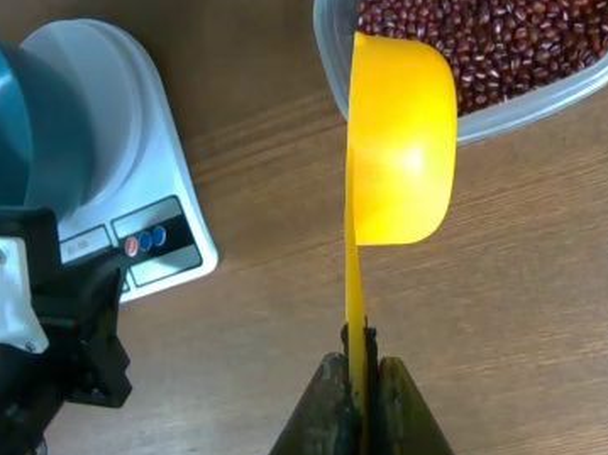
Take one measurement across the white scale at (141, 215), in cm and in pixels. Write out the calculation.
Real size ≈ 21.8 cm
Edges: (62, 21), (151, 293)
Size in pixels = sqrt((151 - 62)^2 + (293 - 21)^2) = 286 px
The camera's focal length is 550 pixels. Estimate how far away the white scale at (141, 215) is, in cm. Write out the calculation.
Distance = focal length * real size / size in pixels = 550 * 21.8 / 286 = 41.9 cm
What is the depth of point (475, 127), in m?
0.28
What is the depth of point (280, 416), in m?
0.40
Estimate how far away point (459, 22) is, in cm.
30.8
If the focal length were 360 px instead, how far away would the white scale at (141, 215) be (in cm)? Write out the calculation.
Distance = focal length * real size / size in pixels = 360 * 21.8 / 286 = 27.4 cm
